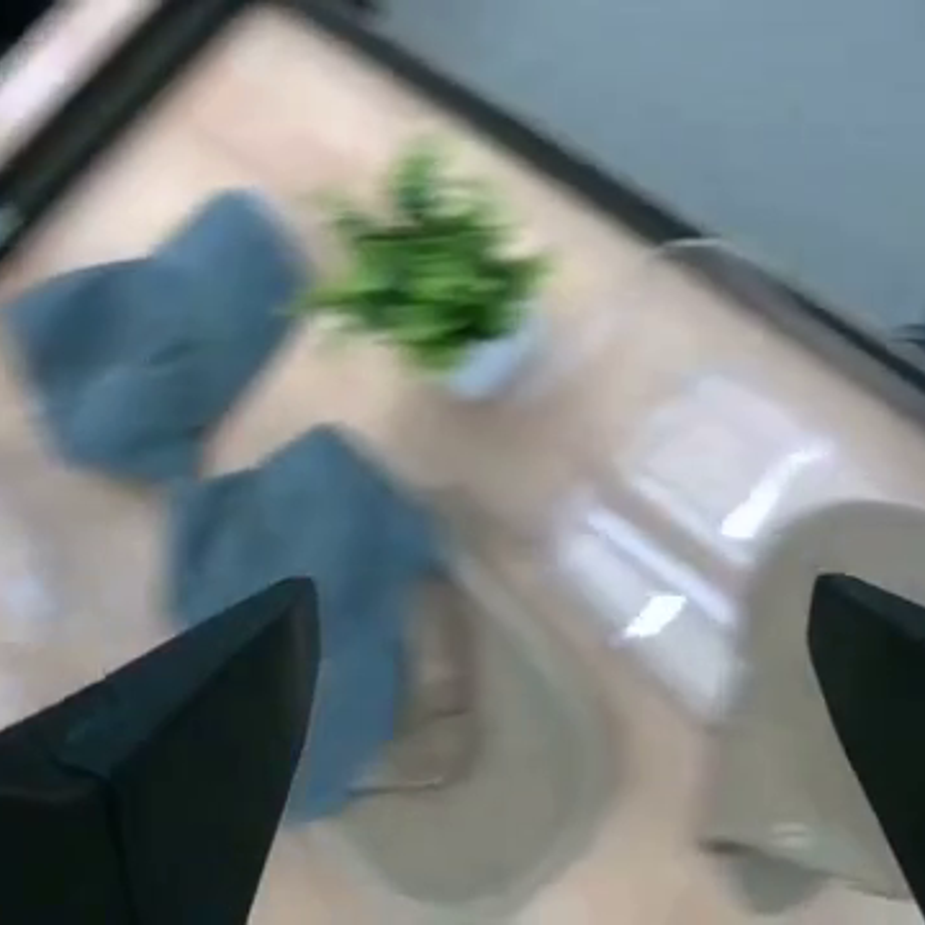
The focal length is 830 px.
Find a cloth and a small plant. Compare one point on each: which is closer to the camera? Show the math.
Cloth: at (147, 335), depth ≈ 55.8 cm
Small plant: at (432, 291), depth ≈ 39.1 cm
Compare the depths: 39.1 < 55.8
Closer to the camera: small plant
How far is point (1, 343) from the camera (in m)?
0.678
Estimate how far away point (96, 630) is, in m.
0.557
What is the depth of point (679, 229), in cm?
50.6
